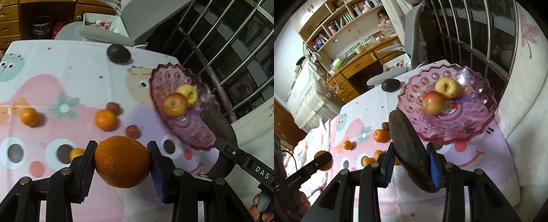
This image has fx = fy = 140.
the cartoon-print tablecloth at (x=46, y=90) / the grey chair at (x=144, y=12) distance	609 millimetres.
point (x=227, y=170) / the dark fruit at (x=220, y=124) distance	78 millimetres.
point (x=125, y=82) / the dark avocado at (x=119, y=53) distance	90 millimetres.
